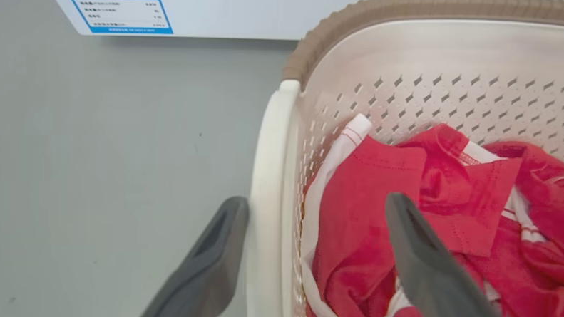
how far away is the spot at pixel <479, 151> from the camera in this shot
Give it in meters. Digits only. 0.218
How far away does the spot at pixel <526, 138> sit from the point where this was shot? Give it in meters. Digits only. 0.220
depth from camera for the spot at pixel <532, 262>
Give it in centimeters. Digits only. 18.3
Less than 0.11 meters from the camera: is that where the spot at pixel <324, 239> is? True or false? false
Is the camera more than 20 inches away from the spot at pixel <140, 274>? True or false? false
